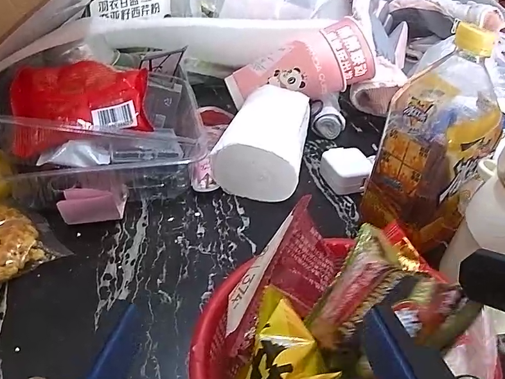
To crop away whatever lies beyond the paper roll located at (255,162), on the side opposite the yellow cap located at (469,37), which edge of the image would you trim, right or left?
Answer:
left
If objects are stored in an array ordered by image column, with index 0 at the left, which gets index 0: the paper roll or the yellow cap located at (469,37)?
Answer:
the paper roll
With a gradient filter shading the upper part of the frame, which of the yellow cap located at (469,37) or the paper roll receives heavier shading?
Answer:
the yellow cap
